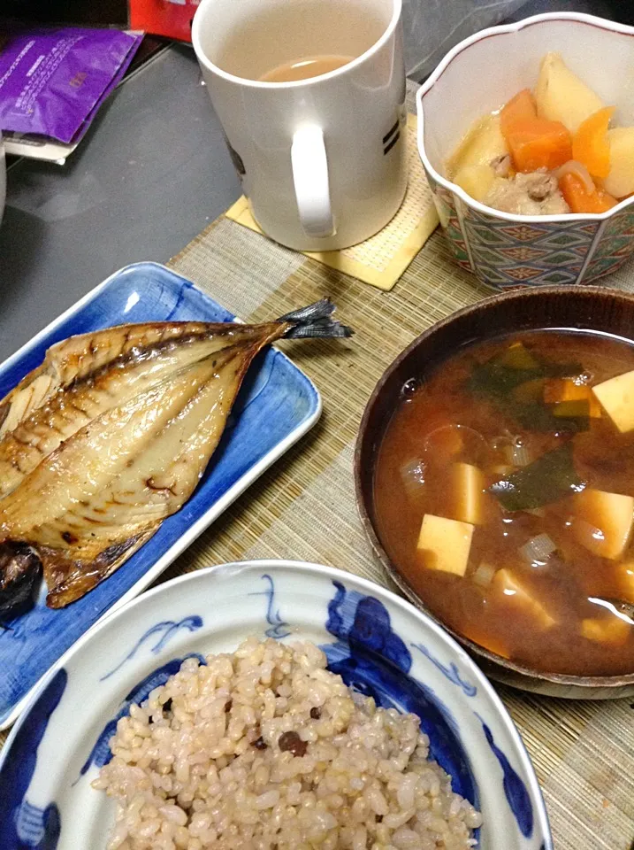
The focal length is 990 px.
Query: Camera-to-piece of meat at pixel (527, 195) range? Roughly is fine. Reply in plain English.
Result: Along the camera's viewing axis, the piece of meat at pixel (527, 195) is 413 millimeters out.
Query: What's the z-distance of the tofu cube at pixel (602, 521) from the camera? Roughly is fine. Reply in plain English.
Result: From the lens, the tofu cube at pixel (602, 521) is about 371 millimeters away.
Query: How far off is the wakame seaweed at pixel (518, 375) from the boiled potato chunk at pixel (563, 94)? Roughly is fine. Reply in plain English.
Result: The wakame seaweed at pixel (518, 375) lies at a distance from the boiled potato chunk at pixel (563, 94) of about 133 millimeters.
